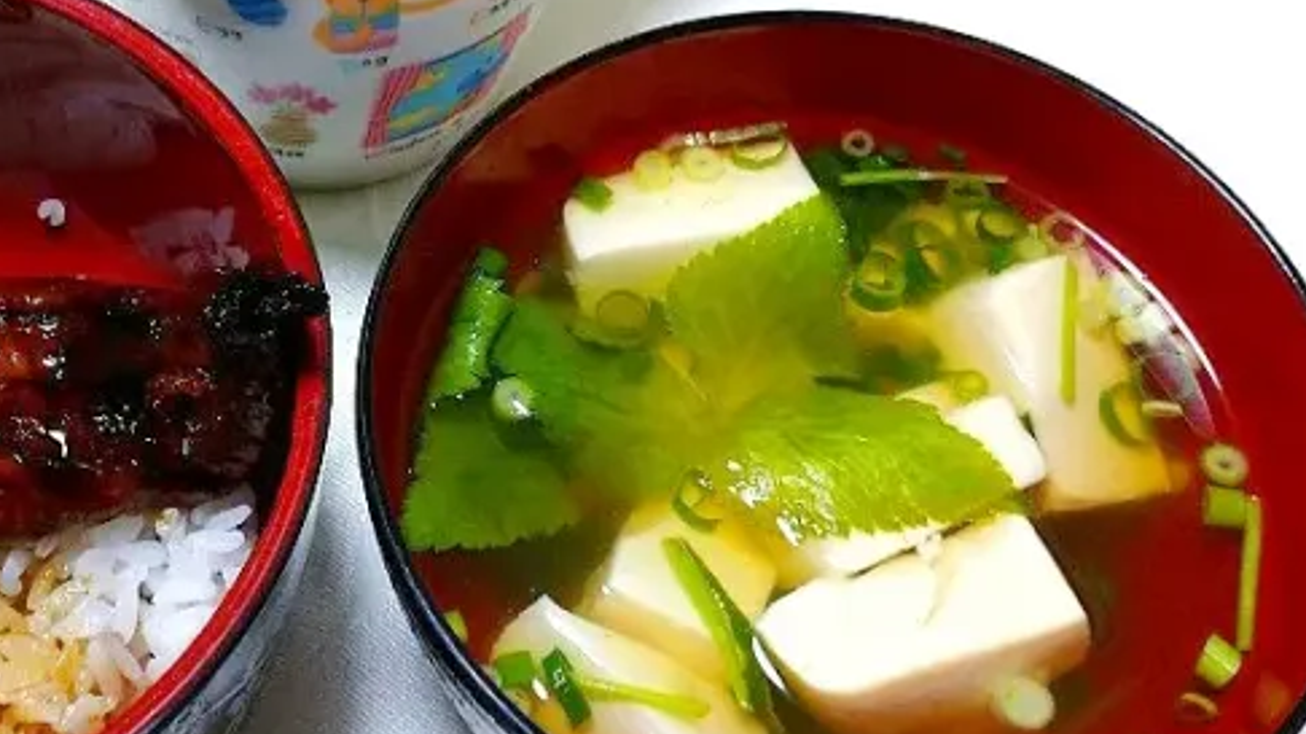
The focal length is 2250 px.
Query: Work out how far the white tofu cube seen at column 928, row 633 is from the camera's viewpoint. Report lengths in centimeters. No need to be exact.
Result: About 26 centimeters.
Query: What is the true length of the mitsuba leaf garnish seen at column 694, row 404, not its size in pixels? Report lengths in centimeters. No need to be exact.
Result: About 7 centimeters.
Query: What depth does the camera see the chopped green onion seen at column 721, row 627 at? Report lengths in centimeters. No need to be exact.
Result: About 26 centimeters.
